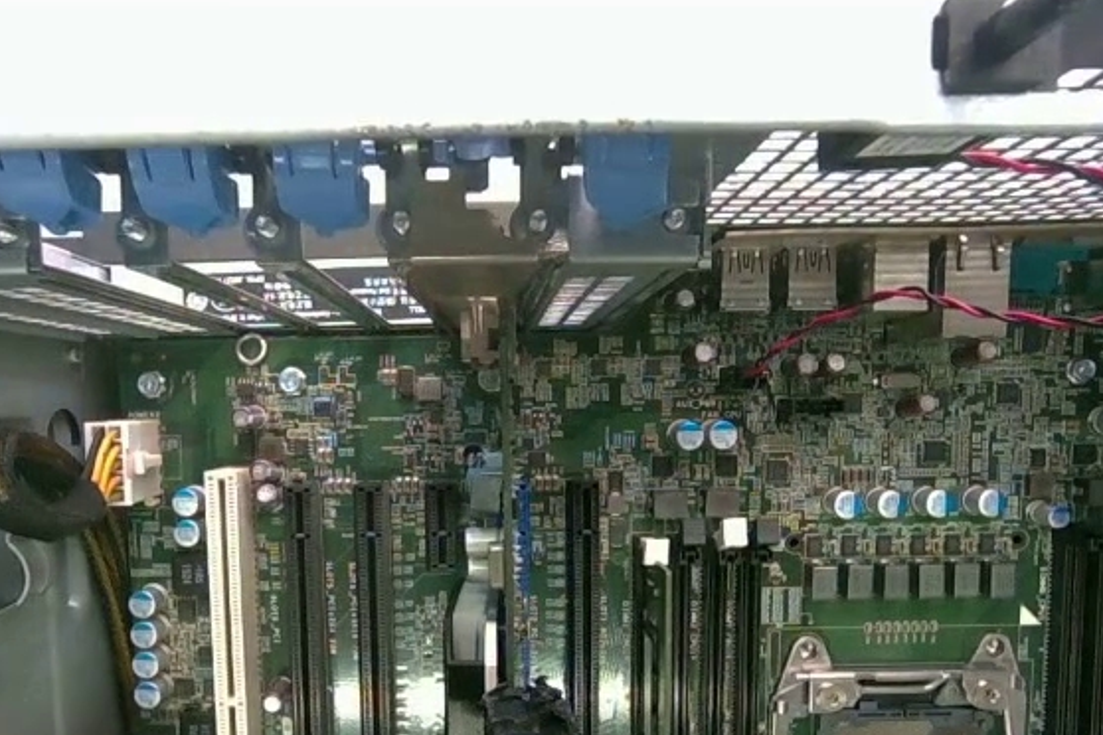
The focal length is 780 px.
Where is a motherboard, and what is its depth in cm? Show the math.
Pixel: (779, 581)
Opposite edges: (131, 548), (1074, 601)
Apparent size = sqrt((1074 - 131)^2 + (601 - 548)^2) = 944 px
Physical size: about 28.1 cm
Depth = focal length * physical size / apparent size = 780 * 28.1 / 944 = 23.2 cm
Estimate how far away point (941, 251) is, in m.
0.193
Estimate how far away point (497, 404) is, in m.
0.227
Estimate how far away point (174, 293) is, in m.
0.165
